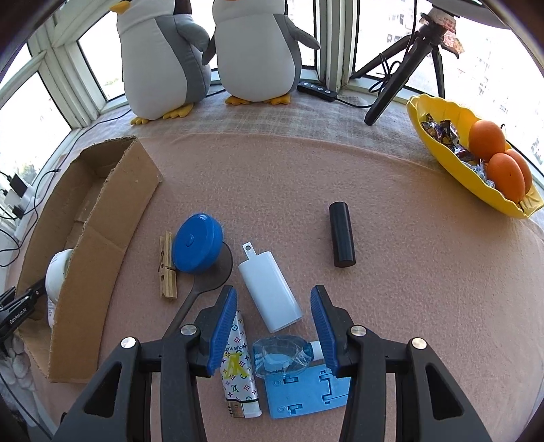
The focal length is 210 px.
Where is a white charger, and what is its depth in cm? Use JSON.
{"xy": [268, 292], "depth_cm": 11.9}
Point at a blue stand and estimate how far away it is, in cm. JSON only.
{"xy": [306, 390], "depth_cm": 11.2}
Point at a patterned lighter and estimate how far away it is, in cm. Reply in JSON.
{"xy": [237, 367], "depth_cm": 12.1}
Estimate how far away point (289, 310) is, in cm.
11.4
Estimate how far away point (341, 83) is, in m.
0.276
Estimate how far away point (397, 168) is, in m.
0.197
